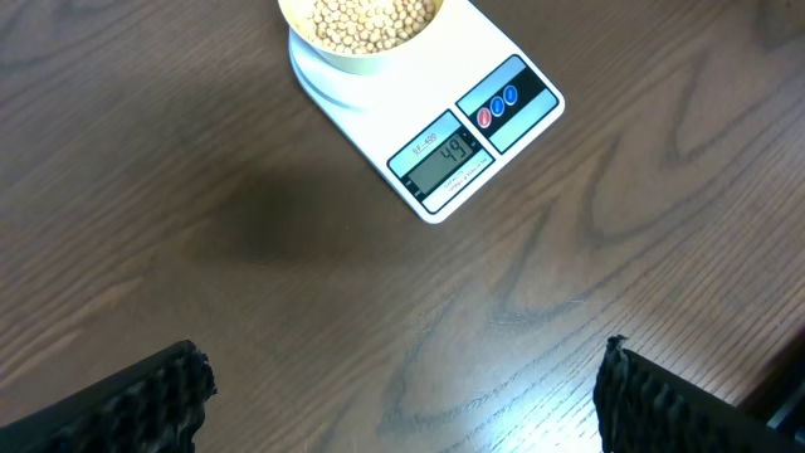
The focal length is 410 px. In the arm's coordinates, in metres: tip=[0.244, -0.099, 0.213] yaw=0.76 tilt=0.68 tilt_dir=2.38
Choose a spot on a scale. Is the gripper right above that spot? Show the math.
Scale: at (466, 140)
Where the gripper would land: (415, 335)
Offset right in the image: about 0.039 m
Offset up in the image: about 0.149 m
Image right, in the arm's axes = (cos(yaw), sin(yaw)) = (cos(0.76), sin(0.76)) = (0.725, 0.689)
Image up, in the arm's axes = (-sin(yaw), cos(yaw)) = (-0.689, 0.725)
Move = offset right * image right + offset up * image up = 0.039 * (0.725, 0.689) + 0.149 * (-0.689, 0.725) = (-0.074, 0.135) m
Goal = tip + move = (0.244, -0.099) + (-0.074, 0.135) = (0.170, 0.036) m
Length of the move = sqrt((-0.074)^2 + 0.135^2) = 0.154 m
Lined up (within 0.02 m)? 0.154 >= 0.02, so no
